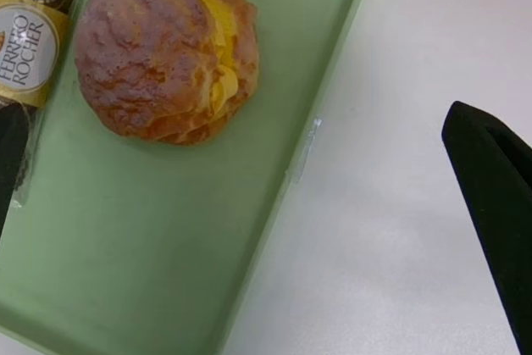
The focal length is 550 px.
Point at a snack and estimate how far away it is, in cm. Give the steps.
Location: (168, 58)
Opposite edges: (75, 58), (256, 48)
Apparent span = sqrt((256 - 75)^2 + (58 - 48)^2) = 181 px
Physical span: about 7.1 cm
Distance from the camera = focal length * physical span / apparent span = 550 * 7.1 / 181 = 21.6 cm
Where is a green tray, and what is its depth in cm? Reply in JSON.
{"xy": [130, 243], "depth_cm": 25.0}
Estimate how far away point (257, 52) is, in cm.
22.5
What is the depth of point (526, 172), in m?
0.094
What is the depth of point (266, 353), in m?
0.239
